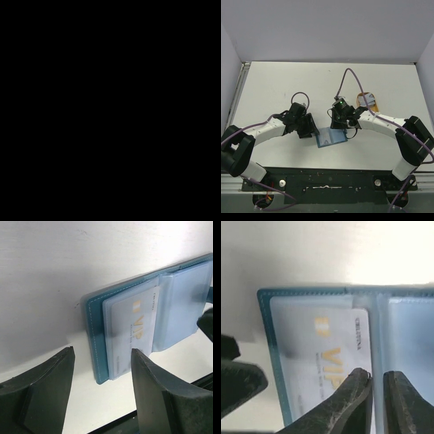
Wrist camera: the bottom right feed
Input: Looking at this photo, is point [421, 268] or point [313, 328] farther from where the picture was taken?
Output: I'd go with point [313, 328].
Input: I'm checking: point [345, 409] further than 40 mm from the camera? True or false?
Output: true
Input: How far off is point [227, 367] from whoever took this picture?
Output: Somewhere near 177 mm.
